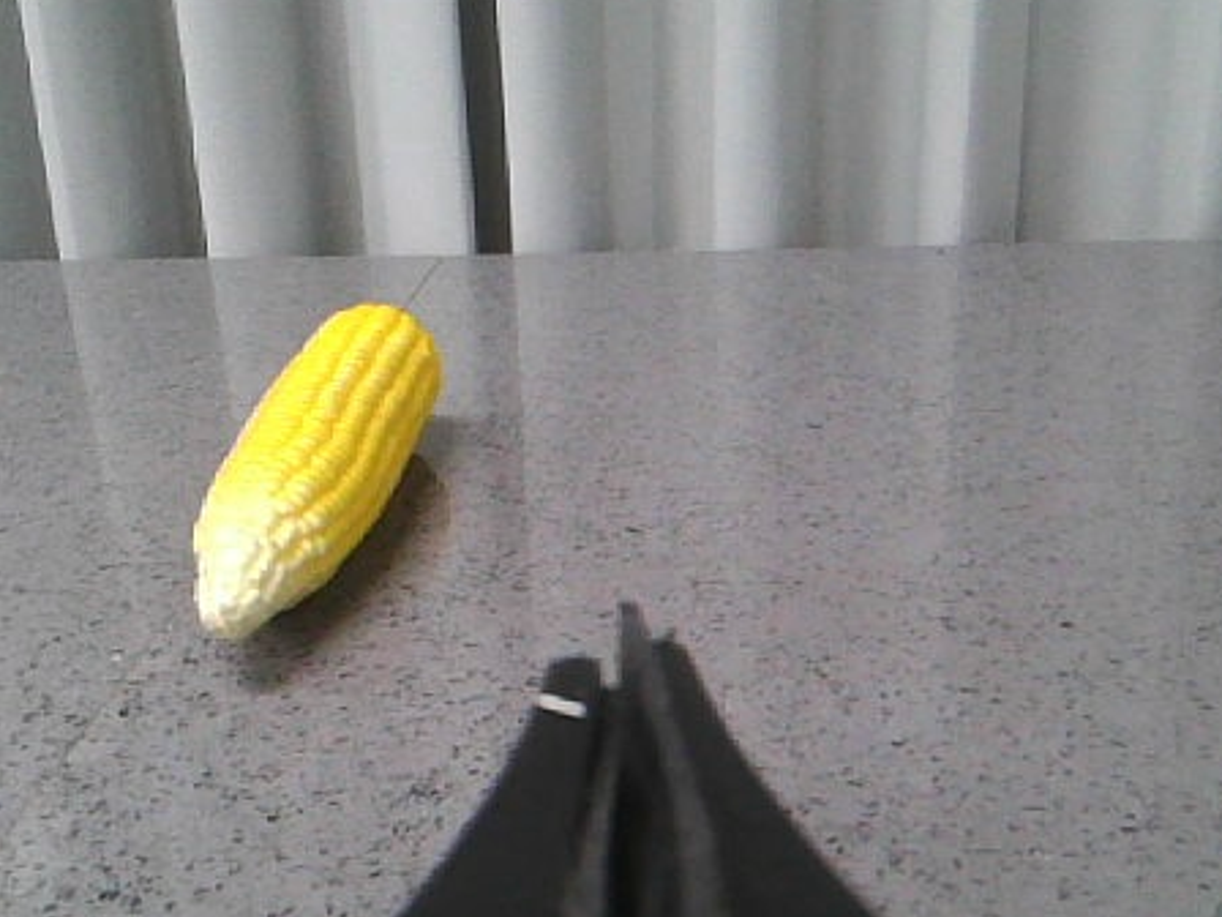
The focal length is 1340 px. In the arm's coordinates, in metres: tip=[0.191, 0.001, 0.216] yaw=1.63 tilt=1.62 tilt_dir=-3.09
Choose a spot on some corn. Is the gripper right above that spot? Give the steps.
Corn: at (315, 465)
Where the gripper would land: below the image
Error right in the image ≈ -0.085 m
Error up in the image ≈ 0.235 m
Image right, in the arm's axes = (cos(yaw), sin(yaw)) = (cos(1.63), sin(1.63)) = (-0.059, 0.998)
Image up, in the arm's axes = (-sin(yaw), cos(yaw)) = (-0.998, -0.059)
Move = error right × image right + error up × image up = -0.085 × (-0.059, 0.998) + 0.235 × (-0.998, -0.059) = (-0.230, -0.099) m
Target = tip + move = (0.191, 0.001) + (-0.230, -0.099) = (-0.039, -0.098) m
Distance to move = √((-0.230)² + (-0.099)²) = 0.250 m
Lined up (within 0.02 m)? 0.250 ≥ 0.02, so no
